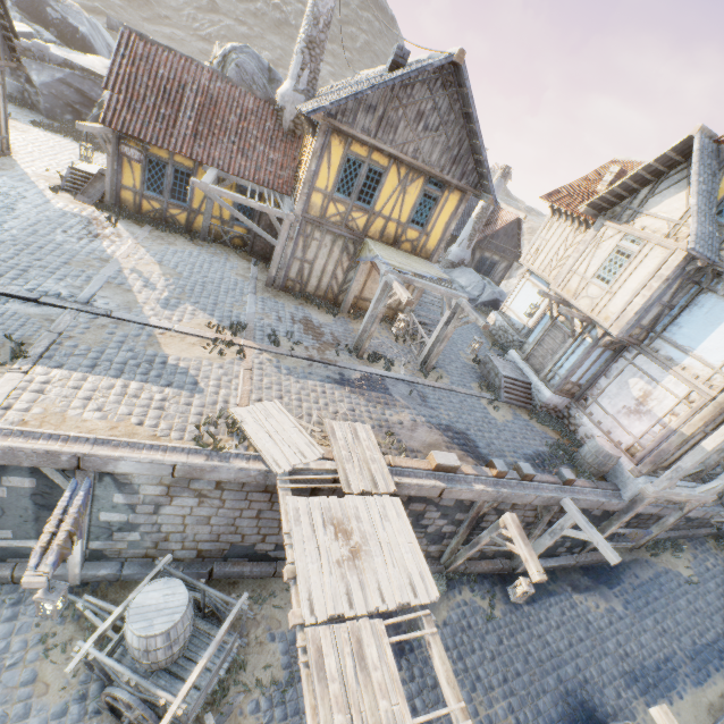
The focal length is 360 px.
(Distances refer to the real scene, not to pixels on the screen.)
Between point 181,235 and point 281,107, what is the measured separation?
6574 mm

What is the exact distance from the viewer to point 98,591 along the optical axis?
731 cm

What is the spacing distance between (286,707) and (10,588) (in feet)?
18.7

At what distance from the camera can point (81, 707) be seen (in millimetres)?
6029

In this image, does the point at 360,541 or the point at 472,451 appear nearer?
the point at 360,541

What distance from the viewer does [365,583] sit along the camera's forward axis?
593 centimetres

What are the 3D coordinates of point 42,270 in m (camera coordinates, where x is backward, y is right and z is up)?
(-9.50, -8.36, 2.39)

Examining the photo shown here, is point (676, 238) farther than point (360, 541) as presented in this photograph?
Yes

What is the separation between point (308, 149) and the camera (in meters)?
13.0

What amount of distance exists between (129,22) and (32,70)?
40501 millimetres

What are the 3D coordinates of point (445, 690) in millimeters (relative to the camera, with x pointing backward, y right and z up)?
(-5277, 1210, -4775)

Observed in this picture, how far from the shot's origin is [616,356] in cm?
1304

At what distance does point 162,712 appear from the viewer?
18.0 feet

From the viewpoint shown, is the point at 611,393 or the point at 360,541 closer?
the point at 360,541

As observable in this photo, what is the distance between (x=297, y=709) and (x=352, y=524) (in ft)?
13.0

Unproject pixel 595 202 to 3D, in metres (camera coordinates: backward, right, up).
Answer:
(-13.71, 8.79, 6.01)

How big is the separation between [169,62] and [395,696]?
19.1m

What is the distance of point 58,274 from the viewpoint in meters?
9.65

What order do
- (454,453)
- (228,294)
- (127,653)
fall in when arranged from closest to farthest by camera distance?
(127,653), (454,453), (228,294)

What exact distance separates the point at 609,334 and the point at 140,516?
14.8 meters

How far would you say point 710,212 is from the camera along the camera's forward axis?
10.6 m

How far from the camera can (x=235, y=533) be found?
8.04 m

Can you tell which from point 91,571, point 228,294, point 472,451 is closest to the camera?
point 91,571
